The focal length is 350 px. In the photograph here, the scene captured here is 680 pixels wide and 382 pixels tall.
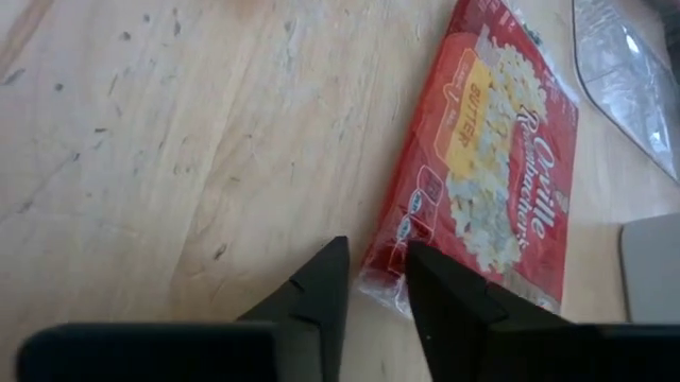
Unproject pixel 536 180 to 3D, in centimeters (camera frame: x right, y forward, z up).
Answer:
(8.1, 14.1, 0.5)

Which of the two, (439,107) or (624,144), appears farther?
(624,144)

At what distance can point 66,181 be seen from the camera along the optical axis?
69mm

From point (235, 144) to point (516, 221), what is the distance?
10.4 cm

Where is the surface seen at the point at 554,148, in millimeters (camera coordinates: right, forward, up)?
(98, 156, 20)

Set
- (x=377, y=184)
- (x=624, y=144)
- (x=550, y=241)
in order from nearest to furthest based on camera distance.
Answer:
(x=377, y=184)
(x=550, y=241)
(x=624, y=144)

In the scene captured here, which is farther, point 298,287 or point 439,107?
point 439,107

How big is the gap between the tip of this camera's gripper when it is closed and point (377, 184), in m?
0.022

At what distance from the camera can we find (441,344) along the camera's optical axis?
76 mm

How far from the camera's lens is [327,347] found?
2.62 inches

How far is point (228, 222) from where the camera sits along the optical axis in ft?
0.282

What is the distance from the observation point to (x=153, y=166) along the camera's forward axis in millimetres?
78

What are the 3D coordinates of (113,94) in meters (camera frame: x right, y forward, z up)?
(-0.051, 0.076, 0.022)

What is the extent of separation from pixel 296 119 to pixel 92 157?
0.167ft

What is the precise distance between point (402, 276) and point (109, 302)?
7.0 centimetres

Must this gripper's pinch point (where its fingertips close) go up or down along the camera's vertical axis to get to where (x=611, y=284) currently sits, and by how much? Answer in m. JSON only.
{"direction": "down", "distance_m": 0.037}

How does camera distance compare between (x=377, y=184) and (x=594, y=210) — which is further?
(x=594, y=210)

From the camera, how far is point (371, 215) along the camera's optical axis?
11.1cm

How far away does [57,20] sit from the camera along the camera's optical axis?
7.2cm

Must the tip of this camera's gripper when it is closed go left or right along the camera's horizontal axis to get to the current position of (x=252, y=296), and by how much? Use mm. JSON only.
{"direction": "left", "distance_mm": 33}

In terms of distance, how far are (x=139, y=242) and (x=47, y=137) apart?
0.027 metres

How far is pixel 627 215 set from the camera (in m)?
0.230

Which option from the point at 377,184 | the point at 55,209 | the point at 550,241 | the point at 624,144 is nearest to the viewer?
the point at 55,209

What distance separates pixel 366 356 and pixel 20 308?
0.080m

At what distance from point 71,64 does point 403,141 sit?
95 mm

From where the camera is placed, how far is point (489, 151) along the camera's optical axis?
0.126m

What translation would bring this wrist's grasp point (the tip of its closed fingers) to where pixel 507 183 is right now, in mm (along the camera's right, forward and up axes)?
(52, 20, 22)
